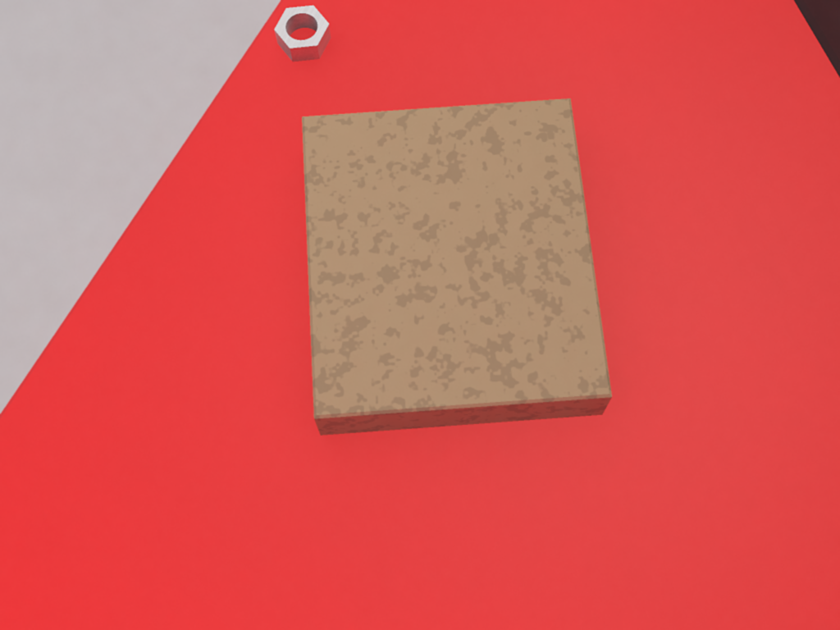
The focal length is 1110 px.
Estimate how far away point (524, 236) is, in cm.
33.2
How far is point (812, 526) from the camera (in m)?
0.32
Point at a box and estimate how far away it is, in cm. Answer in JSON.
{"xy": [450, 268], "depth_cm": 32.9}
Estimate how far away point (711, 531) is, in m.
0.32
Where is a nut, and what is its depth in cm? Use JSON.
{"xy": [299, 21], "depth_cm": 38.0}
